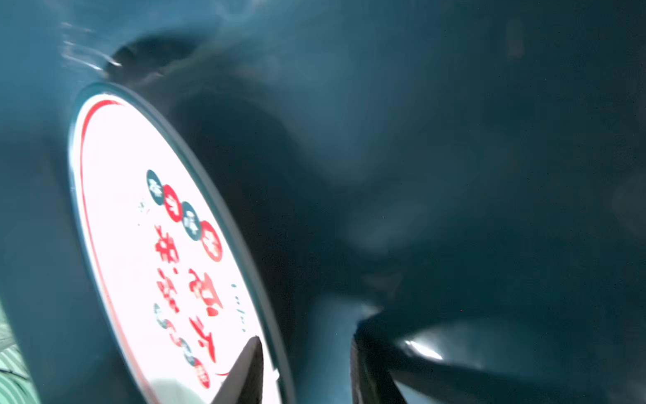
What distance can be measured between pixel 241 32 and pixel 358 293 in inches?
3.16

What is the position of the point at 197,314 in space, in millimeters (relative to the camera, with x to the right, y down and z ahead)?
(-68, 57, 148)

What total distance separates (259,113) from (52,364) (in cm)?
24.1

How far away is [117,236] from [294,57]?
18.0 cm

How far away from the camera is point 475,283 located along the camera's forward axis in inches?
2.79

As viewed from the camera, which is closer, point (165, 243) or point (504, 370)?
point (504, 370)

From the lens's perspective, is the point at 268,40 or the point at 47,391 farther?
the point at 47,391

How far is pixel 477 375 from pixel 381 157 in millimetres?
59

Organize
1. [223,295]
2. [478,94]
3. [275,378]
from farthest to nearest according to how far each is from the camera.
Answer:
[223,295]
[275,378]
[478,94]

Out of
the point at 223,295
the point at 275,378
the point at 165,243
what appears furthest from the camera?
the point at 165,243

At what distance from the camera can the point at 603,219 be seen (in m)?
0.055

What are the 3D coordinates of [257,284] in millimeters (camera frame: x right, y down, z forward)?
(-19, 22, 79)

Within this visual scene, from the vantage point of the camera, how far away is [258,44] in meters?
0.073

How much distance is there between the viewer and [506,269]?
66 mm

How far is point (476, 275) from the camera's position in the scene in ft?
0.230

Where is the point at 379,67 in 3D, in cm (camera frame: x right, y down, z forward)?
(1.3, -2.9, 6.3)

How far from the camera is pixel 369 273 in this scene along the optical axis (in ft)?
0.285

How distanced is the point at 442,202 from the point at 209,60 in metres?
0.076

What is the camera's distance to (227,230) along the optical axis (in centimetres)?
7.6

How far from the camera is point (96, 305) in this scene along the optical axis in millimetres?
205

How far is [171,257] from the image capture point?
148 millimetres

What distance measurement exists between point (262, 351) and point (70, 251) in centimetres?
19.3

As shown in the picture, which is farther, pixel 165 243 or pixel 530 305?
pixel 165 243
